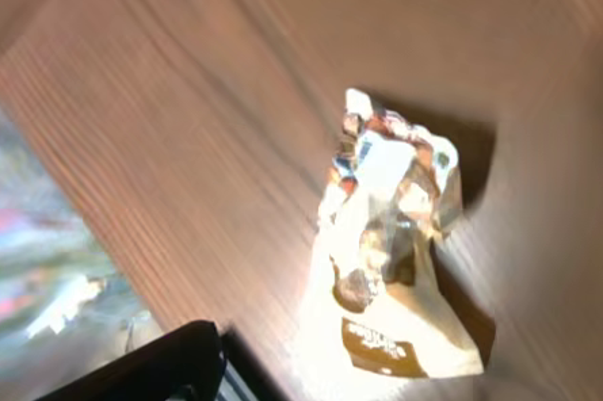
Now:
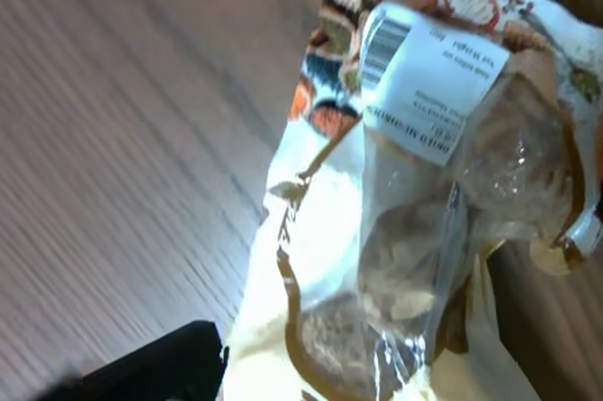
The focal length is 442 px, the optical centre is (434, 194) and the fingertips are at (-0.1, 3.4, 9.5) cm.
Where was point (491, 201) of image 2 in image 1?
[408, 212]
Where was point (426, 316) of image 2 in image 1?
[385, 265]
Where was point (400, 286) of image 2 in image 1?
[373, 251]
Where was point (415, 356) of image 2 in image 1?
[380, 282]
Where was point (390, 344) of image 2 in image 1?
[371, 280]
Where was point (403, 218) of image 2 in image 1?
[373, 222]
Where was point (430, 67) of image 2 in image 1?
[385, 157]
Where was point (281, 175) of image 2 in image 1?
[326, 210]
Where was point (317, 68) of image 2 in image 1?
[341, 163]
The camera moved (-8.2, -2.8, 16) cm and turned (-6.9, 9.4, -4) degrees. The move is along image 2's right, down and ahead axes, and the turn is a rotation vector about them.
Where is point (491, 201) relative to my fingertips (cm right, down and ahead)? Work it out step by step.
Match in image 1: (408, 212)
Lens distortion: small
With the camera's turn undone = (408, 212) rotated by (6.9, -9.4, 4) degrees = (334, 154)
Shift in x = 334 − 491 = -157 px
Pixels from centre = 334 − 434 = -100 px
Depth = (focal length × move right − pixels from centre × move ahead) ÷ shift = (442 × (-8.2) − (-100) × 16) ÷ (-157) = (-3624.4 − (-1600)) ÷ (-157) = -2024.4 ÷ (-157) = 12.9 cm
Right of the camera = (x − centre x) × depth ÷ focal length = (491 − 434) × 12.9 ÷ 442 = 1.7 cm
Down from the camera = (y − centre y) × depth ÷ focal length = (201 − 194) × 12.9 ÷ 442 = 0.2 cm
From the fingertips = (right, down, depth) − fingertips = (1.7, 0.2, 12.9) − (-0.1, 3.4, 9.5) = (1.8, -3.2, 3.4) cm
Between the fingers? no
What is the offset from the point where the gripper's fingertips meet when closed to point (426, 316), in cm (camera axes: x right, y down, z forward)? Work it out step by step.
Match in image 1: (385, 265)
Lens distortion: small
With the camera's turn undone = (385, 265) rotated by (6.9, -9.4, 4) degrees = (307, 206)
Shift in x = 307 − 426 = -119 px
Pixels from centre = 307 − 434 = -127 px
Depth = (focal length × move right − pixels from centre × move ahead) ÷ shift = (442 × (-8.2) − (-127) × 16) ÷ (-119) = (-3624.4 − (-2032)) ÷ (-119) = -1592.4 ÷ (-119) = 13.4 cm
Right of the camera = (x − centre x) × depth ÷ focal length = (426 − 434) × 13.4 ÷ 442 = -0.2 cm
Down from the camera = (y − centre y) × depth ÷ focal length = (316 − 194) × 13.4 ÷ 442 = 3.7 cm
From the fingertips = (right, down, depth) − fingertips = (-0.2, 3.7, 13.4) − (-0.1, 3.4, 9.5) = (-0.1, 0.3, 3.9) cm
Between the fingers? no
